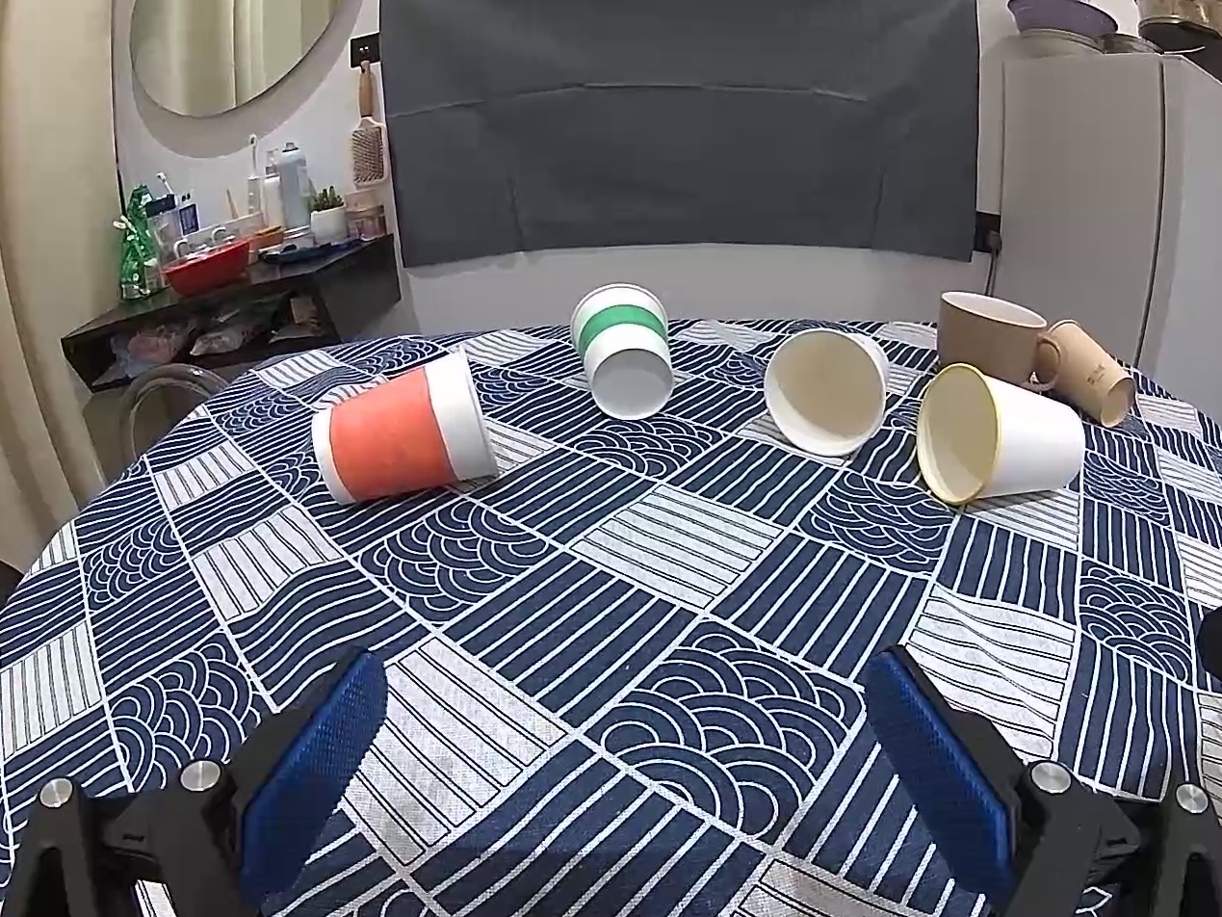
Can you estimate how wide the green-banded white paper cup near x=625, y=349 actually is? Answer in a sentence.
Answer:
The estimated width of the green-banded white paper cup near x=625, y=349 is 2.3 inches.
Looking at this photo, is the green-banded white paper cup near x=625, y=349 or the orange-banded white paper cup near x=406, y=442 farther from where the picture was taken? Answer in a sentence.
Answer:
From the camera's viewpoint, the farther of the green-banded white paper cup near x=625, y=349 and the orange-banded white paper cup near x=406, y=442 is the green-banded white paper cup.
